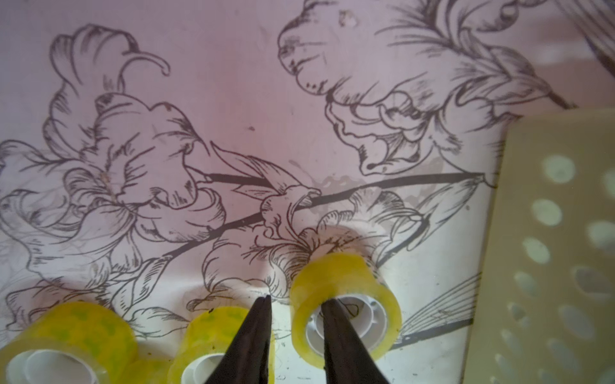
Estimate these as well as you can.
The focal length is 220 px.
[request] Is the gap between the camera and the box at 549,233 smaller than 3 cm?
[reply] no
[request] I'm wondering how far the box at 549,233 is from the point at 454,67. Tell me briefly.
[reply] Around 6.4 cm.
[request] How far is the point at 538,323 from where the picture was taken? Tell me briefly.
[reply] That's 8.2 cm.
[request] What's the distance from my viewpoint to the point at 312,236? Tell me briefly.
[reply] It's 9.7 cm away.
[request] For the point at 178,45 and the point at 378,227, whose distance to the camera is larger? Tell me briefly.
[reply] the point at 378,227
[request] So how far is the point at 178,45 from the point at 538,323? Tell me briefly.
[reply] About 16.2 cm.
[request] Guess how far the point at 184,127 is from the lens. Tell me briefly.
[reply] I'd say 8.0 cm.
